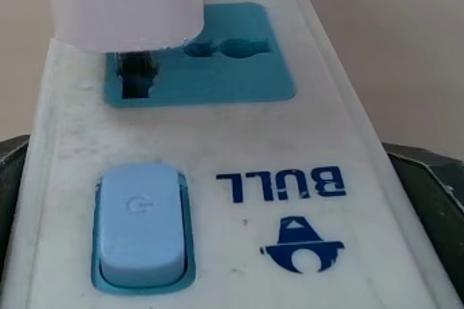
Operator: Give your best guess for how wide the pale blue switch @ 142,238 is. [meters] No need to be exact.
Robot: 0.01 m
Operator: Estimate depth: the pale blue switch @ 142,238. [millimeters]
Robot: 66 mm
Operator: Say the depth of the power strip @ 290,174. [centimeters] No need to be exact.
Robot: 8 cm
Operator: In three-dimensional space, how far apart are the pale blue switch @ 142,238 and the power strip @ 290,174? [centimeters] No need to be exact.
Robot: 2 cm
